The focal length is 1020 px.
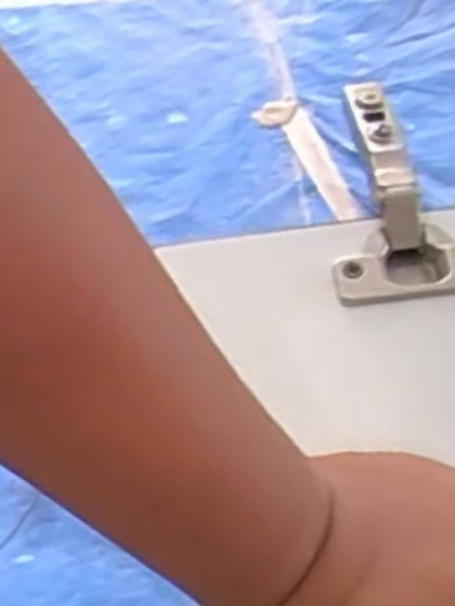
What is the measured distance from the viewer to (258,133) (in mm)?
1553

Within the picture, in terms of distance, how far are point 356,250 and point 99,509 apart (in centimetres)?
18.1

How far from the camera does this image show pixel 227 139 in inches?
61.61

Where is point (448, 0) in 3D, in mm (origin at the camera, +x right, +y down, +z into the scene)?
(348, -475, 1676)

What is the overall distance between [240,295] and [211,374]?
13.0 cm

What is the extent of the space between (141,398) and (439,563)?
9.9 centimetres

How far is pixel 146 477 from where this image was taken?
255 millimetres

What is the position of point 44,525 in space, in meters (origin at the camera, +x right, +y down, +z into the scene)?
(-0.213, 0.259, 1.152)

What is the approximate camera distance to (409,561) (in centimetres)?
28.0

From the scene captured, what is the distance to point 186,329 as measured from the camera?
10.40 inches

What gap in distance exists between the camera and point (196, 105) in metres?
1.590

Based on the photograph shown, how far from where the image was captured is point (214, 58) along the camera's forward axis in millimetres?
1610

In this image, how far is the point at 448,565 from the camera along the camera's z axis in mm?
281

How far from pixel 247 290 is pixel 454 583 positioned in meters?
0.157

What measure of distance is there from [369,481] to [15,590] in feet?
2.924

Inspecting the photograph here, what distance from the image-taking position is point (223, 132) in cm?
156.2

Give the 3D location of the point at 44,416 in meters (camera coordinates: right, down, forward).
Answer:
(-0.044, 0.027, 0.239)
